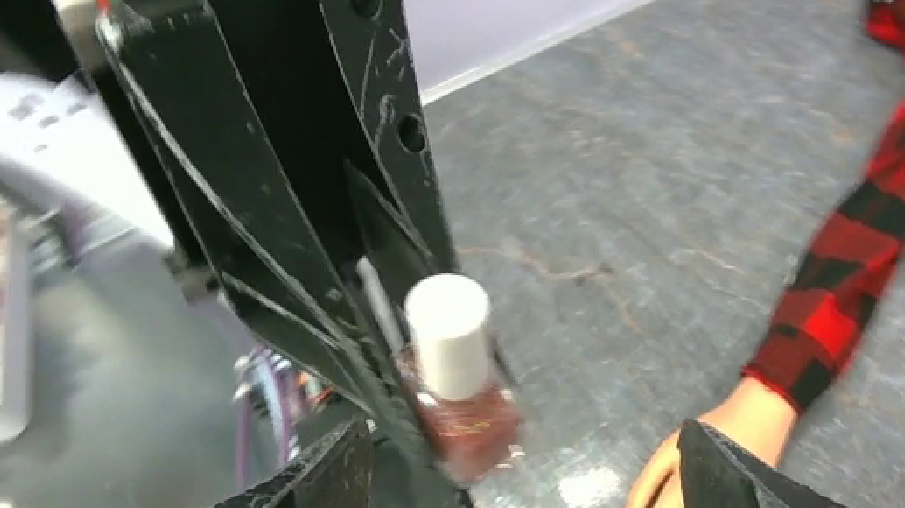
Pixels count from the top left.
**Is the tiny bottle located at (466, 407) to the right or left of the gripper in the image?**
Left.

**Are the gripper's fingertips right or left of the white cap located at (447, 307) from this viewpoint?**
Right.

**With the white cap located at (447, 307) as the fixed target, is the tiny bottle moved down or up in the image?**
Up.

